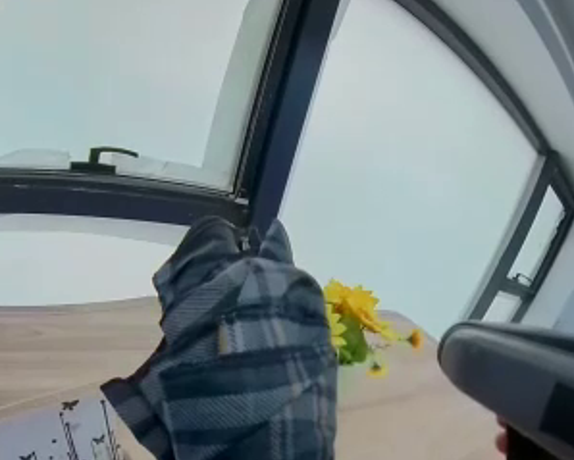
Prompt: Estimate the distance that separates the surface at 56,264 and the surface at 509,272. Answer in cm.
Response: 236.9

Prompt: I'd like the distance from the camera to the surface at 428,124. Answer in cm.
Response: 109.6

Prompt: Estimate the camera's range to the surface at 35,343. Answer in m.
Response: 0.305

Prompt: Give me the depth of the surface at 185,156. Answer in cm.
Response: 78.5

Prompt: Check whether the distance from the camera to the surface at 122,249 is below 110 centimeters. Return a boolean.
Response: true

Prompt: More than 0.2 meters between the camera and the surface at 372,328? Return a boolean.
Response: true

